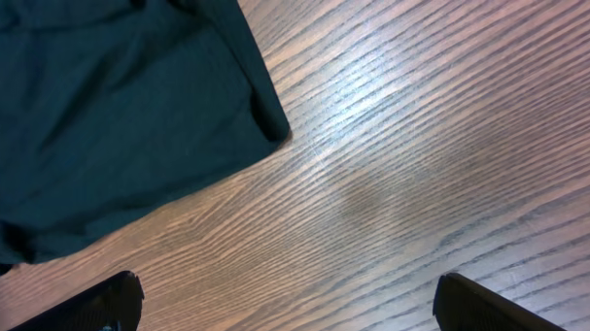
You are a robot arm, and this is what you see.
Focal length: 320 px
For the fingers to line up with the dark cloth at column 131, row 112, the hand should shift 13.6 centimetres to the left.
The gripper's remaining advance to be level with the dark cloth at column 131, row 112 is 19.6 centimetres.
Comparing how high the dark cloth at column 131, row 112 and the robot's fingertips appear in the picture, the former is higher.
